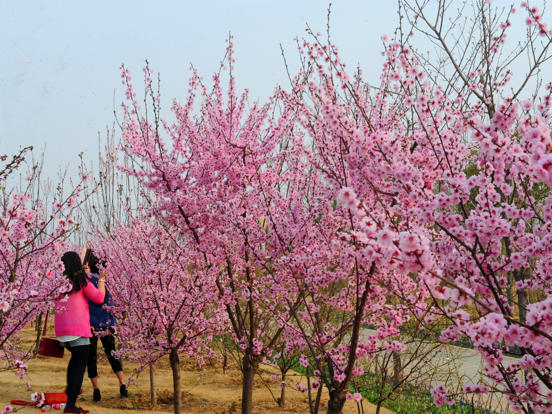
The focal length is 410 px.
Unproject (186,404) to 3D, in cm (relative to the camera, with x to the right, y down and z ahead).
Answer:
(-135, 296, 621)

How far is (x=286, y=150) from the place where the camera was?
15.5 ft

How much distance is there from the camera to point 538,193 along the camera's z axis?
7.94 m

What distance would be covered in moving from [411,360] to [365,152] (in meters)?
2.48

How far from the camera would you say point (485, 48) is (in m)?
4.14

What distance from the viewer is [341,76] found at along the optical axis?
10.4 feet

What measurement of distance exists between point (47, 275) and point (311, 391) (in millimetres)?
4466

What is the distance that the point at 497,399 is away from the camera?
5054 millimetres

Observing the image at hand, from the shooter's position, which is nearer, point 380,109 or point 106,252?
point 380,109

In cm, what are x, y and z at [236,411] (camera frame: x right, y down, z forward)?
(-56, 289, 585)

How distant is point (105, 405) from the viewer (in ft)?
18.8

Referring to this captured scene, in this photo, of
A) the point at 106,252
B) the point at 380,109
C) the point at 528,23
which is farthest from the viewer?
the point at 106,252

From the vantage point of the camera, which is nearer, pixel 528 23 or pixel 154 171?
pixel 528 23

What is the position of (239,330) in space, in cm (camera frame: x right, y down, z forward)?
(-40, 133, 446)

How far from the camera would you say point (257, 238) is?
401cm

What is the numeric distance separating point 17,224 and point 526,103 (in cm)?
337

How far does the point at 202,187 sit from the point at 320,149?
1850 mm

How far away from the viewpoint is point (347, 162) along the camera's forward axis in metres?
2.94

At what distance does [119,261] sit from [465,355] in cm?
827

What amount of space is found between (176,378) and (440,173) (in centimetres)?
378

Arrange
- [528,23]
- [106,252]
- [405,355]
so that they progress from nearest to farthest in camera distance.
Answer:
1. [528,23]
2. [405,355]
3. [106,252]

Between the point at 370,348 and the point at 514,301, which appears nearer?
the point at 514,301

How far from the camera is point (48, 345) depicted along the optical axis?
5.56 metres
